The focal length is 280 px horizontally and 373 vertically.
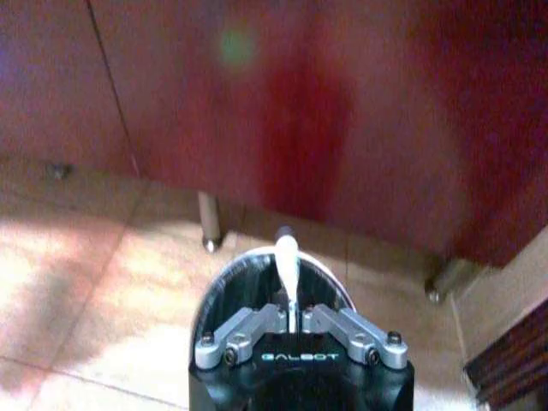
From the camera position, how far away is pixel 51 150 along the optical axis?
584 mm

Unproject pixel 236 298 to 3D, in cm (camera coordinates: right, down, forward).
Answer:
(-5.8, 9.6, 41.0)

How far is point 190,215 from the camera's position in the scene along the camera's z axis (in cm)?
78.2

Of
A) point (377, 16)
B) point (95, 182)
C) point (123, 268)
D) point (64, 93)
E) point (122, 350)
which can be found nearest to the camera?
point (377, 16)

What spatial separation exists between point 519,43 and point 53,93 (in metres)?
0.717

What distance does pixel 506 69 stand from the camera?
355mm

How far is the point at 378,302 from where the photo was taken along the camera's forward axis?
0.698 metres

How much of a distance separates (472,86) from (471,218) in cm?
20.3

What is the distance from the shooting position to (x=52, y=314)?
0.612 m

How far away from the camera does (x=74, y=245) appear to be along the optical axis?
2.307 feet

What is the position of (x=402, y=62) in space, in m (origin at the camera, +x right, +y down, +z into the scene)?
(0.170, -0.151, 0.371)

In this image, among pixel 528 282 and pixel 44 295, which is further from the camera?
pixel 44 295

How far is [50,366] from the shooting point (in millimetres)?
560

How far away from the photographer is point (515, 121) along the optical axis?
388mm

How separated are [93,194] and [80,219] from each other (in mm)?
70

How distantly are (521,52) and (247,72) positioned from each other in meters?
0.355

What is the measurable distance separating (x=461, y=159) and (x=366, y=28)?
226mm

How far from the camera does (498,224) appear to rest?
49.1 cm

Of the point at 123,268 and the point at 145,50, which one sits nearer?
the point at 145,50

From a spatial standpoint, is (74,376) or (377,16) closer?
(377,16)

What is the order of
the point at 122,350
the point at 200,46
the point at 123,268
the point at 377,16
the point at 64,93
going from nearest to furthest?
the point at 377,16
the point at 200,46
the point at 64,93
the point at 122,350
the point at 123,268

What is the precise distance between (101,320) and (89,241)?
182 mm

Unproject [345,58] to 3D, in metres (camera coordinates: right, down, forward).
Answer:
(0.096, -0.158, 0.381)
